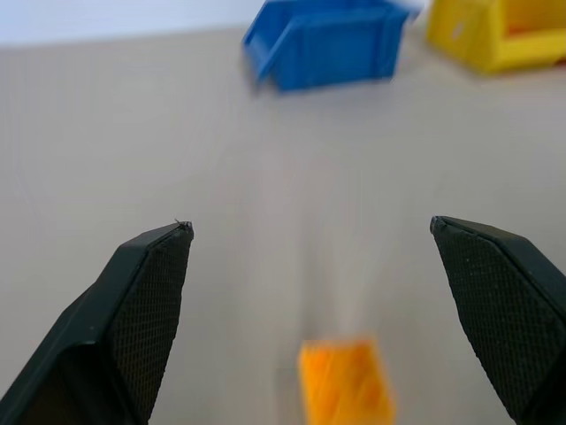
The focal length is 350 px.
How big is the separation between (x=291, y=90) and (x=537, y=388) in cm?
38.8

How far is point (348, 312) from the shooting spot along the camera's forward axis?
198 mm

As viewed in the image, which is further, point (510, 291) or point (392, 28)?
point (392, 28)

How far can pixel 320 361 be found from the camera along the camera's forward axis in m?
0.15

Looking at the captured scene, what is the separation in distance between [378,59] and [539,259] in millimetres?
387

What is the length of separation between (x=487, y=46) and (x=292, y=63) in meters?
0.23

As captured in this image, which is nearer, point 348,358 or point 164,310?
point 164,310

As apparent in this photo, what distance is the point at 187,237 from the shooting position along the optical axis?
9.8cm

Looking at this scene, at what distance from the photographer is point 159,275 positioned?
0.08 m

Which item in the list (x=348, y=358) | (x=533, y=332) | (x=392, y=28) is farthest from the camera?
(x=392, y=28)

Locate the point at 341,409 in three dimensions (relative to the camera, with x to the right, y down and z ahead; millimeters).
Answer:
(23, 76, 134)

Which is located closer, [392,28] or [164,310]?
[164,310]

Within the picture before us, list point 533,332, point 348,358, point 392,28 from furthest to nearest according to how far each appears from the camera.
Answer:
point 392,28 > point 348,358 > point 533,332

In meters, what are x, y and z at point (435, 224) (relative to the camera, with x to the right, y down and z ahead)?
(0.045, 0.003, 0.104)

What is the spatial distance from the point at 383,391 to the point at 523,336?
0.292 feet

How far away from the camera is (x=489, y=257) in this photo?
75 millimetres

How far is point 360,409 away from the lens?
0.14 meters

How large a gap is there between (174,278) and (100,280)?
22 mm

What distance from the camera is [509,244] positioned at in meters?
0.07

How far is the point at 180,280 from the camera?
91 mm

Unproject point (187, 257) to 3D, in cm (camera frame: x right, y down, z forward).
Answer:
(-2.7, 1.2, 9.8)

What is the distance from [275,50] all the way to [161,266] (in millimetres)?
343

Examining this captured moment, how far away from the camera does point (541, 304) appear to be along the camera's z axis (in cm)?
6.0
